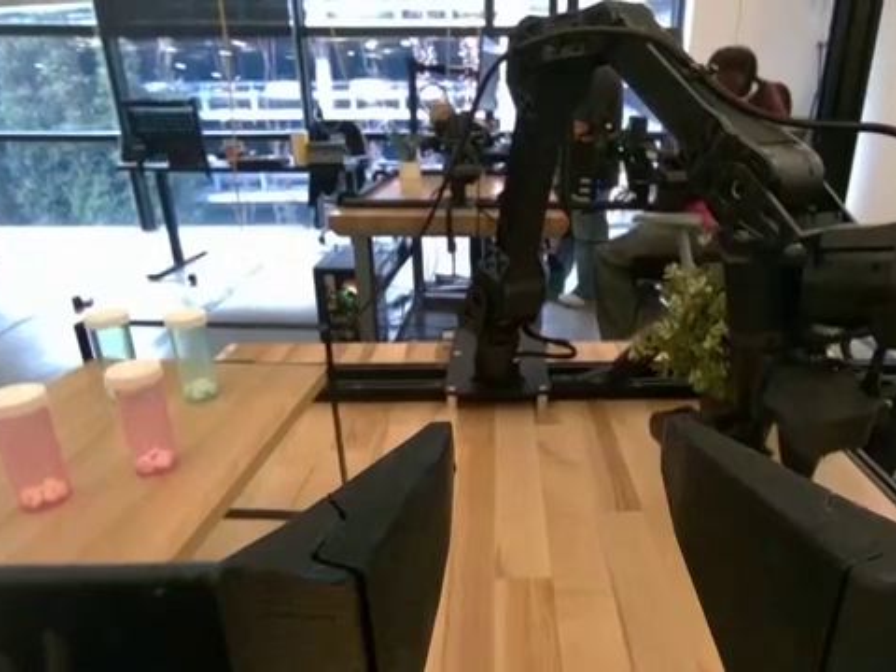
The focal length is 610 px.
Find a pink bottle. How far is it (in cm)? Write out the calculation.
Position in the image: (15, 411)
Edge pixels: (8, 388), (40, 511)
Apparent size = √((40 - 8)² + (511 - 388)²) = 127 px
True size ≈ 6.5 cm
Depth = focal length · true size / apparent size = 610 · 6.5 / 127 = 31.2 cm
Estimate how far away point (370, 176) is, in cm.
375.4
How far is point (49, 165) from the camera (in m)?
4.232
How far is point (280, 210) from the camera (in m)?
4.196
